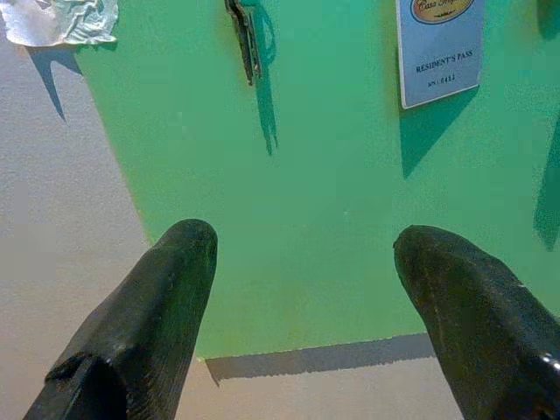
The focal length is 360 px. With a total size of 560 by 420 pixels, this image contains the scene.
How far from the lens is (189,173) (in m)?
0.20

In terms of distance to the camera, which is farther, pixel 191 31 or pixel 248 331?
pixel 248 331

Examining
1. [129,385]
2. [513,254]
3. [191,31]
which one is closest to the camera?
[129,385]

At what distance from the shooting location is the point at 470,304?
0.07 m

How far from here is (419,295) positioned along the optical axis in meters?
0.09

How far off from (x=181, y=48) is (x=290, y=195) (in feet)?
0.31

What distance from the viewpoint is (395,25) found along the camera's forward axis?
6.76 inches

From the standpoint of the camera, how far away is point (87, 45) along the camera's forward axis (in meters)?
0.17

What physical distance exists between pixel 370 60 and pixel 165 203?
0.445 ft

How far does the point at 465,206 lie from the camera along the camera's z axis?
21.4 cm

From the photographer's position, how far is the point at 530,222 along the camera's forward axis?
221 millimetres

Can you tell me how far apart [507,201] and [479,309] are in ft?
0.59

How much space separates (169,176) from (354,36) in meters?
0.12

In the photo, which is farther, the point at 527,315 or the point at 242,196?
the point at 242,196

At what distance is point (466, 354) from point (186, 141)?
163mm

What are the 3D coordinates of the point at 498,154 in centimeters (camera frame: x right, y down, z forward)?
(12.1, -3.2, 19.9)

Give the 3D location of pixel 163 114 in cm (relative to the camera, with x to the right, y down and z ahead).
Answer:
(-6.1, -5.1, 18.5)

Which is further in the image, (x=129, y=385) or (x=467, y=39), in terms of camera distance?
(x=467, y=39)

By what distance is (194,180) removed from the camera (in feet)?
0.66

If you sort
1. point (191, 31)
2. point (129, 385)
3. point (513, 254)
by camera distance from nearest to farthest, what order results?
point (129, 385), point (191, 31), point (513, 254)

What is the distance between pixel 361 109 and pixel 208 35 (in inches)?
3.34

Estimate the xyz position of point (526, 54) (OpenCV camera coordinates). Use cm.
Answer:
(12.2, -7.9, 17.7)

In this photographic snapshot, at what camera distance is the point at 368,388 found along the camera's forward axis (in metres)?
0.32
